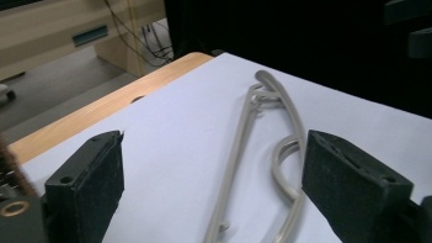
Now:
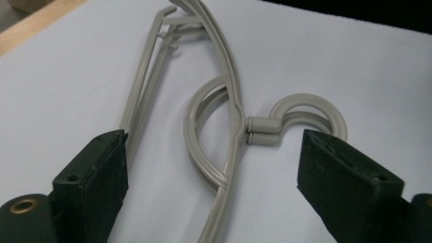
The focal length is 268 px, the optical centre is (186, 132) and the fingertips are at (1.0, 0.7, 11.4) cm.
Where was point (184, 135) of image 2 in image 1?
[270, 166]
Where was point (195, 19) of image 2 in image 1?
[274, 94]
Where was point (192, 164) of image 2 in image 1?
[274, 184]
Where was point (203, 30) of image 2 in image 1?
[280, 101]
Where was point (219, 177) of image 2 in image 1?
[294, 192]
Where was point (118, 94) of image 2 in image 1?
[221, 137]
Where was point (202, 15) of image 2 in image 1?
[280, 91]
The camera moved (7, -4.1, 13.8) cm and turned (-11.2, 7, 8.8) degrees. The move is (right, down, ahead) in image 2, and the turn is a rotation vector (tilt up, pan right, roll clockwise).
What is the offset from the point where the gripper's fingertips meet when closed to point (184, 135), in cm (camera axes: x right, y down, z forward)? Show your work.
In image 1: (270, 166)
Lens distortion: small
Without the rotation = (270, 166) rotated by (11.2, -7, -8.8) degrees = (235, 103)
Shift in x = 235 − 184 = 51 px
Pixels from centre = 235 − 186 = 49 px
Depth = (focal length × move right − pixels from centre × move ahead) ÷ shift = (268 × 7 − 49 × 13.8) ÷ 51 = (1876 − 676.2) ÷ 51 = 1199.8 ÷ 51 = 23.5 cm
Right of the camera = (x − centre x) × depth ÷ focal length = (184 − 186) × 23.5 ÷ 268 = -0.2 cm
Down from the camera = (y − centre y) × depth ÷ focal length = (135 − 132) × 23.5 ÷ 268 = 0.3 cm
Offset = (right, down, depth) − fingertips = (-0.2, 0.3, 23.5) − (1.0, 0.7, 11.4) = (-1.2, -0.4, 12.1) cm
Between the fingers? no
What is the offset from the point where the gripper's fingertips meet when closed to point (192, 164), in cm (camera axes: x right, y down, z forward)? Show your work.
In image 1: (274, 184)
Lens distortion: small
Without the rotation = (274, 184) rotated by (11.2, -7, -8.8) degrees = (241, 119)
Shift in x = 241 − 192 = 49 px
Pixels from centre = 241 − 186 = 55 px
Depth = (focal length × move right − pixels from centre × move ahead) ÷ shift = (268 × 7 − 55 × 13.8) ÷ 49 = (1876 − 759) ÷ 49 = 1117 ÷ 49 = 22.8 cm
Right of the camera = (x − centre x) × depth ÷ focal length = (192 − 186) × 22.8 ÷ 268 = 0.5 cm
Down from the camera = (y − centre y) × depth ÷ focal length = (164 − 132) × 22.8 ÷ 268 = 2.7 cm
Offset = (right, down, depth) − fingertips = (0.5, 2.7, 22.8) − (1.0, 0.7, 11.4) = (-0.5, 2.0, 11.4) cm
Between the fingers? no
